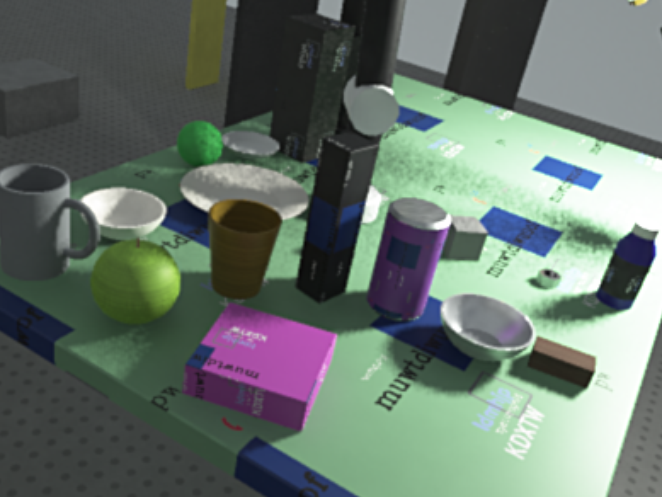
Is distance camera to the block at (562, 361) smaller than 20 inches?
No.
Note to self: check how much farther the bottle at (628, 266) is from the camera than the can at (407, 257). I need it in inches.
4.9 inches.
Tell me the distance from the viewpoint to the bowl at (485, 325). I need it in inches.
30.8 inches.
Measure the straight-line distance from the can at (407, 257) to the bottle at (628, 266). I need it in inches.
12.0 inches.
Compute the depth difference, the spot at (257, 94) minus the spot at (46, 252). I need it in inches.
79.0 inches.
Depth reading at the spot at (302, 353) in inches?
25.2 inches.
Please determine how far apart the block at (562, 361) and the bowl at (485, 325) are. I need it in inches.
3.6 inches.
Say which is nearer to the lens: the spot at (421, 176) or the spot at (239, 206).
The spot at (239, 206).
